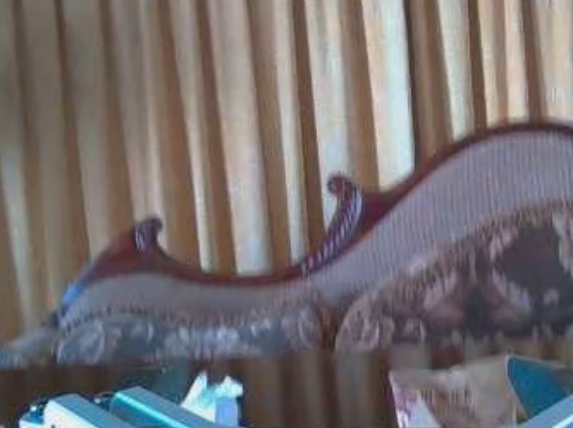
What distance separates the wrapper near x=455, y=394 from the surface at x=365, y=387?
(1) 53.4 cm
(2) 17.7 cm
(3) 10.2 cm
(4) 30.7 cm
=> (2)
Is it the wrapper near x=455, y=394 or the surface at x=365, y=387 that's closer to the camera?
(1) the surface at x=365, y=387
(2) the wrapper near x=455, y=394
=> (2)
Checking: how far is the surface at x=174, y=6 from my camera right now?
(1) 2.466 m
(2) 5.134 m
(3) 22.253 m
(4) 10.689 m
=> (1)
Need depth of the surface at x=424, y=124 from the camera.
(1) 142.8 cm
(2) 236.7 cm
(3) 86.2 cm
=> (2)
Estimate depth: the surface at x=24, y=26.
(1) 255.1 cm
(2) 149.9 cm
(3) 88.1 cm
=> (1)
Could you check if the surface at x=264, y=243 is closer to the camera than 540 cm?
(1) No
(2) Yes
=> (2)
